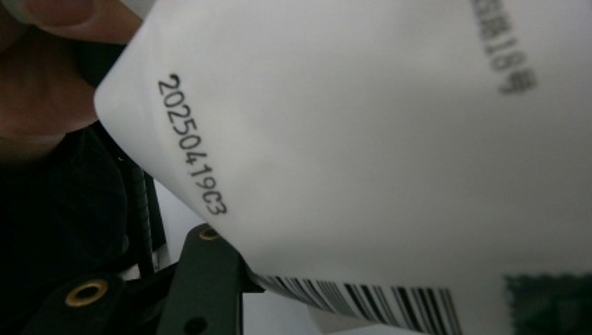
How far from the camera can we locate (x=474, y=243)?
50 mm

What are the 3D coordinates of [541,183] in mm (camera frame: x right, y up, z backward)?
(37, -2, -45)

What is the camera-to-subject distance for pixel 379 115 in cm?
5.0

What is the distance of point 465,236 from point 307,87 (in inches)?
1.45

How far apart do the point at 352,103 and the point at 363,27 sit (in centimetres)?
1.2

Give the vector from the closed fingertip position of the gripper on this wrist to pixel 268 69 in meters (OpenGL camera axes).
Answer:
(-0.014, 0.024, 0.057)

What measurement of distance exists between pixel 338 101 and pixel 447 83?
0.017 meters

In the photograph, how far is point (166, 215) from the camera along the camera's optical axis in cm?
31.5

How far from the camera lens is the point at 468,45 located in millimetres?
44

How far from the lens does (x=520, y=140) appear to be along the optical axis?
4.4 centimetres

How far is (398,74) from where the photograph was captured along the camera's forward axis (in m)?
0.047

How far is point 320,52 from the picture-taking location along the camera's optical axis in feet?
0.168

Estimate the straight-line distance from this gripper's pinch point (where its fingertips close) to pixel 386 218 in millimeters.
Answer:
59

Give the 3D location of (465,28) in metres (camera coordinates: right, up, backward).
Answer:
(0.025, 0.020, -0.044)

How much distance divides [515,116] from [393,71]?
19mm

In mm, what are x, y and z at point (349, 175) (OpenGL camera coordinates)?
(10, -1, -54)

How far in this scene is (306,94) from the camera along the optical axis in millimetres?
54

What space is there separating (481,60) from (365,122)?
0.019 metres

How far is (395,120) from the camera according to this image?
4.9 cm
